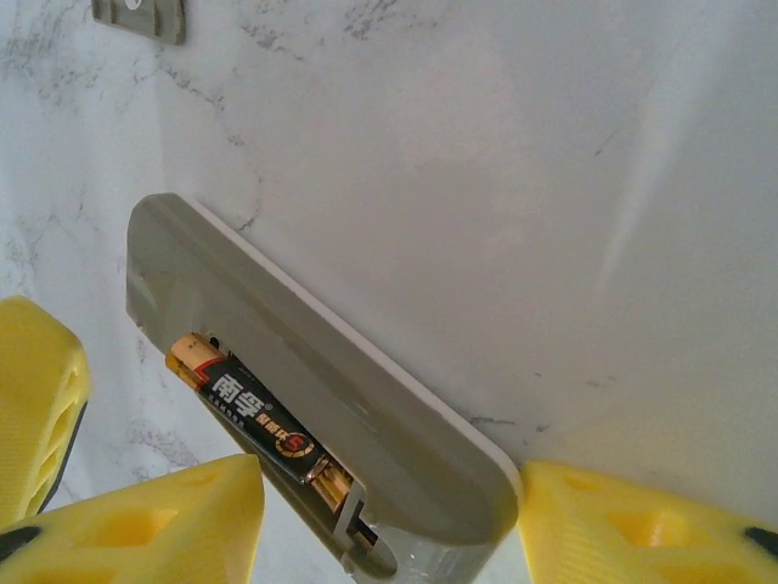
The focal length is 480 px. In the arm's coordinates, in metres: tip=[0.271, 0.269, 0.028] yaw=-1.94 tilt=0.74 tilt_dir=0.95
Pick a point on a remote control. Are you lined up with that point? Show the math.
Remote control: at (328, 353)
Spot straight below the gripper: (391, 480)
Gap right in the image ≈ -0.019 m
Gap up in the image ≈ 0.021 m
Image right, in the arm's axes = (cos(yaw), sin(yaw)) = (cos(-1.94), sin(-1.94)) = (-0.361, -0.933)
Image up, in the arm's axes = (-sin(yaw), cos(yaw)) = (0.933, -0.361)
Move = gap right × image right + gap up × image up = -0.019 × (-0.361, -0.933) + 0.021 × (0.933, -0.361) = (0.026, 0.010) m
Goal = tip + move = (0.271, 0.269) + (0.026, 0.010) = (0.297, 0.279) m
Distance to move = √(0.026² + 0.010²) = 0.028 m
Lined up (within 0.02 m)? 0.028 ≥ 0.02, so no
